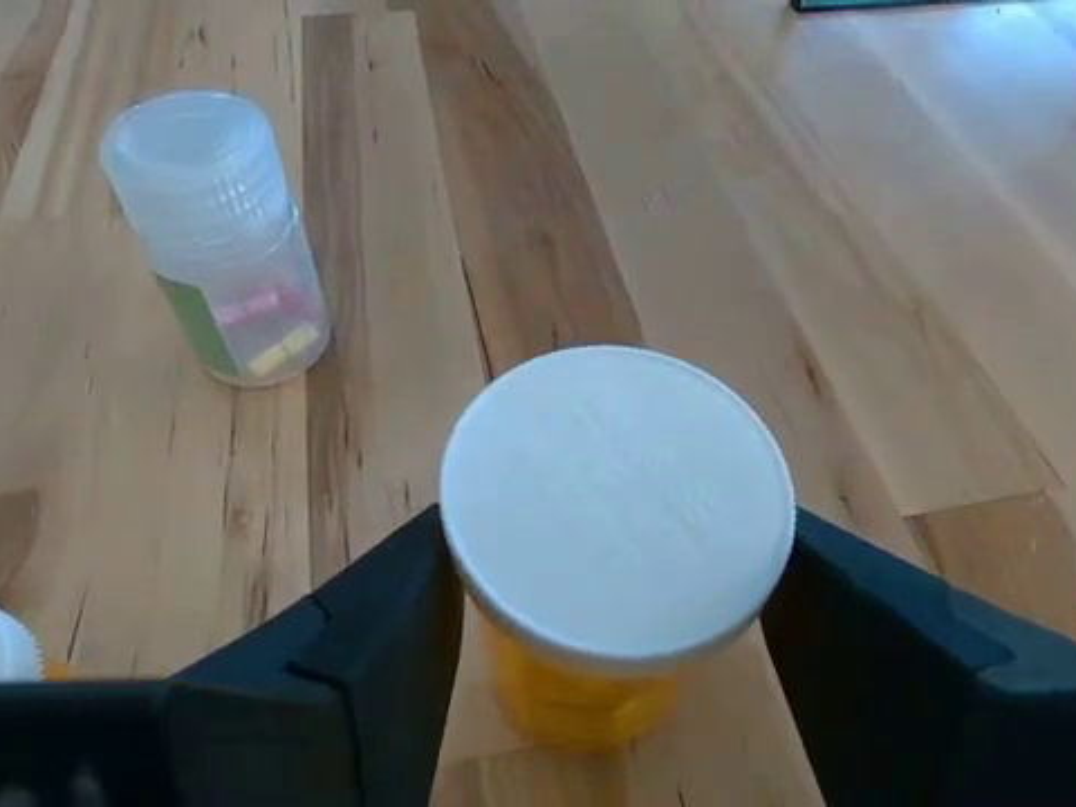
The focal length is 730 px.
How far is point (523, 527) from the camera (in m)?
0.087
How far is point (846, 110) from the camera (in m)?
0.265
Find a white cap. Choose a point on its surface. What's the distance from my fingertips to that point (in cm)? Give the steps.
Where the fingertips would meet: at (616, 528), depth ≈ 10.9 cm
White cap: at (617, 505), depth ≈ 8.9 cm
Forward = object depth − fingertip depth = 8.9 − 10.9 = -2.0 cm
Right of the fingertips ≈ -0.2 cm
Down from the fingertips ≈ -0.6 cm
Straight-line distance = √(forward² + right² + down²) = √((-2.0)² + (-0.2)² + (-0.6)²) = 2.1 cm
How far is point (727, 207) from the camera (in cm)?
23.0
